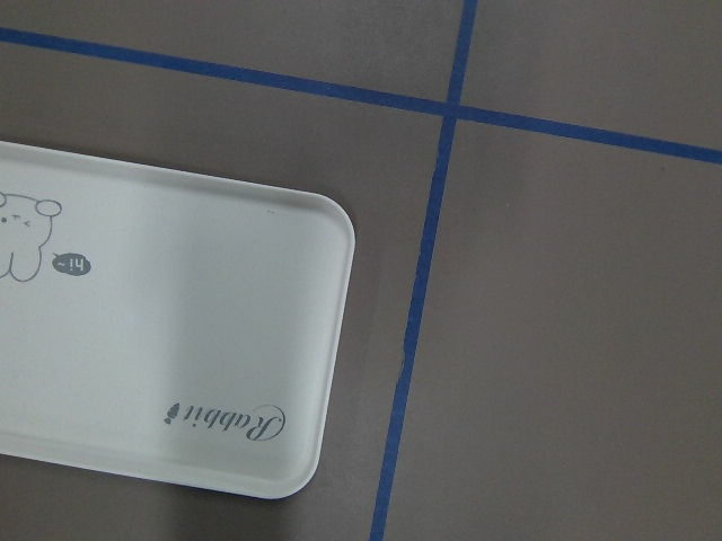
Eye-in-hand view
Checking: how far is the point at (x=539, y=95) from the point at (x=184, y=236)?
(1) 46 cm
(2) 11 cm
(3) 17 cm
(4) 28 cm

(4)

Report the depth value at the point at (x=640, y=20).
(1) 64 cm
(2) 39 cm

(2)

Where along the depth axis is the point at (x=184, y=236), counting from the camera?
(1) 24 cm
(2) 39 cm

(2)

